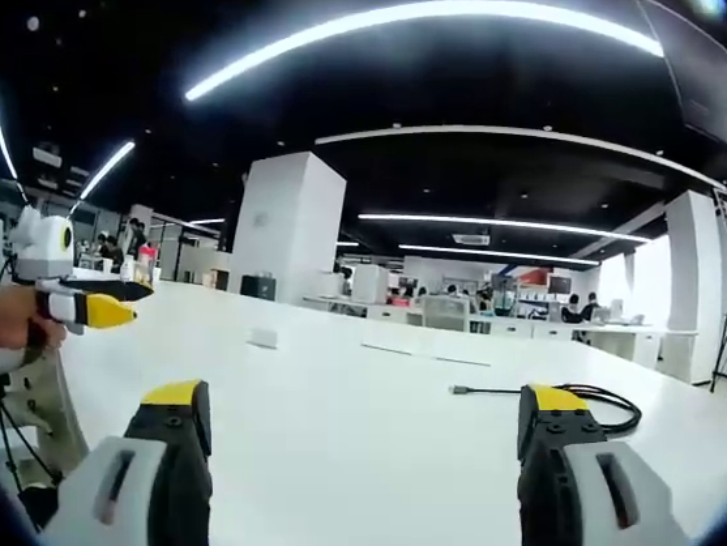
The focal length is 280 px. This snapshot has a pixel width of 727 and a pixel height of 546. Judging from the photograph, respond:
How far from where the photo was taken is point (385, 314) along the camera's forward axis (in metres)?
2.641

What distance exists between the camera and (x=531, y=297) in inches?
197.87

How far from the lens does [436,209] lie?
4.804m

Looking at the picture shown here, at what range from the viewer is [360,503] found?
119 millimetres

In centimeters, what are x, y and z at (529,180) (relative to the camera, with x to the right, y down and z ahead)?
(236.0, -130.2, 325.8)

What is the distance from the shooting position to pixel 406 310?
2.668 meters

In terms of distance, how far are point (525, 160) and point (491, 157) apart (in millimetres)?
463

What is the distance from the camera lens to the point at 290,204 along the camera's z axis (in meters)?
3.283

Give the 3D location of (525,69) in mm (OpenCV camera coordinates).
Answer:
(1377, -1718, 1555)

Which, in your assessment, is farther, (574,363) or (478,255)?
(478,255)

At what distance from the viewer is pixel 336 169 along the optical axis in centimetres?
390.8

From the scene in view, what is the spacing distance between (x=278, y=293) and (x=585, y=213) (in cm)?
503.7

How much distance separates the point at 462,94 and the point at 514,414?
2.737 m

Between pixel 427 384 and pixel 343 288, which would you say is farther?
pixel 343 288

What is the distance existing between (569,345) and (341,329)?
2.720 feet

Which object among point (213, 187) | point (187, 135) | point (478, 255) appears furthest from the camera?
point (478, 255)

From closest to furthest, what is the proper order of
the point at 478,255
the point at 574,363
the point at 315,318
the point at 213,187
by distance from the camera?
1. the point at 574,363
2. the point at 315,318
3. the point at 213,187
4. the point at 478,255

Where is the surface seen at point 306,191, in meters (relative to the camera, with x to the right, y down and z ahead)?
(-0.725, -1.030, 3.328)

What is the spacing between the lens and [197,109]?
8.124 feet

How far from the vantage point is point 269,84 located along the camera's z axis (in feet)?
7.287

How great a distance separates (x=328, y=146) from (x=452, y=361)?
3.465 meters

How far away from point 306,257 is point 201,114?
2374mm
